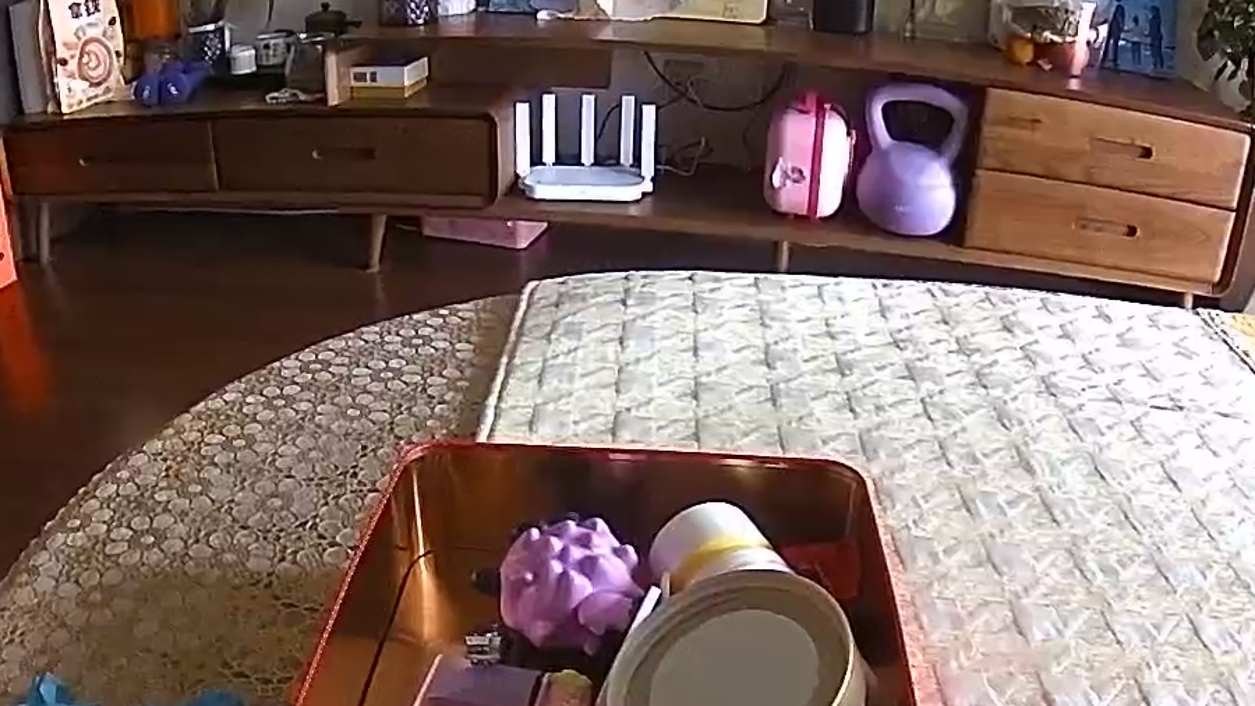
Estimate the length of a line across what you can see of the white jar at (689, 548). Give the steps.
True span ≈ 4.2 cm
Opposite edges: (649, 558), (760, 532)
Apparent span = √((760 - 649)² + (558 - 532)²) = 114 px
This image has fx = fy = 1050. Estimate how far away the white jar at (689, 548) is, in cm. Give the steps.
Distance = focal length × true span / apparent span = 1050 × 4.2 / 114 = 38.7 cm
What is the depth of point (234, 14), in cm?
198.1
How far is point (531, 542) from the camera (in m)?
0.374
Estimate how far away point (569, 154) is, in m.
1.933
